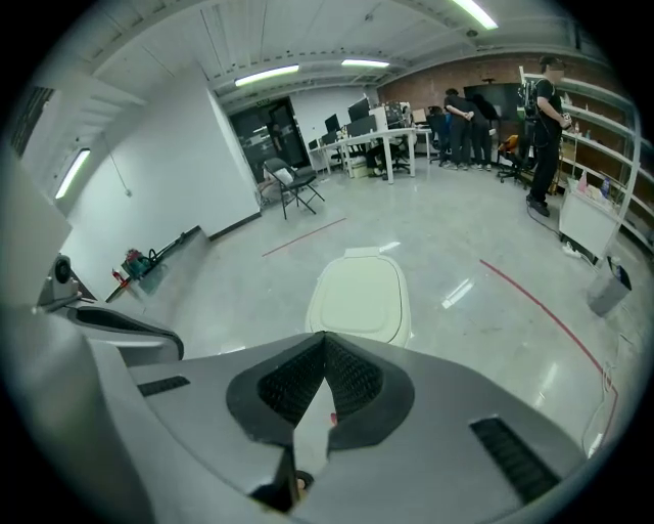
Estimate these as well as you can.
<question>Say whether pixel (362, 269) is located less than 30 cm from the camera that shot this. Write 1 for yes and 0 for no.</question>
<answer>0</answer>
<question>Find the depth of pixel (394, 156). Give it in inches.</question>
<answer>89.5</answer>
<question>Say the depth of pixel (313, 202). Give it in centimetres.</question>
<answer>221.5</answer>
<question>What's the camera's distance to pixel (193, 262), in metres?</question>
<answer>1.629</answer>
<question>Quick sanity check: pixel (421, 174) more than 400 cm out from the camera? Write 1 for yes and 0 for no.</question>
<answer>0</answer>
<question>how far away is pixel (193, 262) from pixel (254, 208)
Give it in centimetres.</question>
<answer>127.8</answer>
